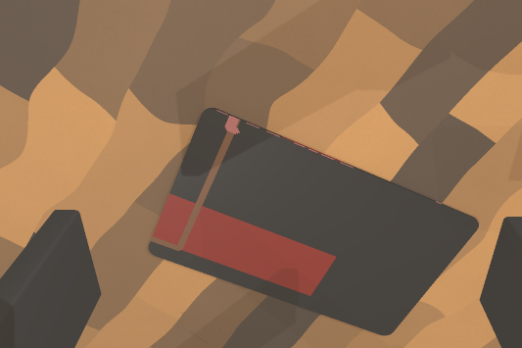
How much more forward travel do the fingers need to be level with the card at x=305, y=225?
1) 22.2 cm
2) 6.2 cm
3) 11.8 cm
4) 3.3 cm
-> 4
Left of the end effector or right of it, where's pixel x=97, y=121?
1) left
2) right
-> 1
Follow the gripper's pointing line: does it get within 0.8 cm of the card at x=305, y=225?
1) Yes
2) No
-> 2
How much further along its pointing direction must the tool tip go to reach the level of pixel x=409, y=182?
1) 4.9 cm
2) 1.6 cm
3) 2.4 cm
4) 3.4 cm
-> 4
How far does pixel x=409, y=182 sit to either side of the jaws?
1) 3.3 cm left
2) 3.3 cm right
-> 2
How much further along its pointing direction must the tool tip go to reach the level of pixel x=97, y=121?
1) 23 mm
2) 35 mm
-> 2
